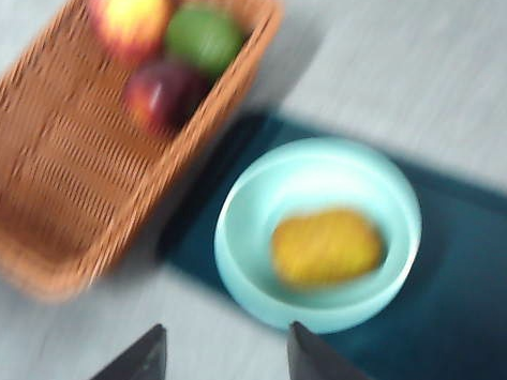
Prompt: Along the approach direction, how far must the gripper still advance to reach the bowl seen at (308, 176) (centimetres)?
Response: 21.4 centimetres

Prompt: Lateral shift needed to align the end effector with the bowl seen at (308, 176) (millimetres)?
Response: Right by 56 millimetres

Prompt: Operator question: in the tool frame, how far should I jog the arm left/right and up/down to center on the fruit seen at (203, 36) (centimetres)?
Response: Left by 1.7 centimetres, up by 7.1 centimetres

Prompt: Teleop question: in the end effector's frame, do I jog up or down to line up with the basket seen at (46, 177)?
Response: Down

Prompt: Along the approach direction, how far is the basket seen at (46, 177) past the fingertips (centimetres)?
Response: 30.3 centimetres

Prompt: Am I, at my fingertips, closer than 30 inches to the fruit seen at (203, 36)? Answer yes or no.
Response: Yes

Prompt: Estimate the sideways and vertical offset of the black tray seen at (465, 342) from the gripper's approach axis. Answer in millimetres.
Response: Right by 148 millimetres, down by 105 millimetres

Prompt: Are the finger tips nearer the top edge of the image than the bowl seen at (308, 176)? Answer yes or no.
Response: No

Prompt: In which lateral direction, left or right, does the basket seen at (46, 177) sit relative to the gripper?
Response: Left

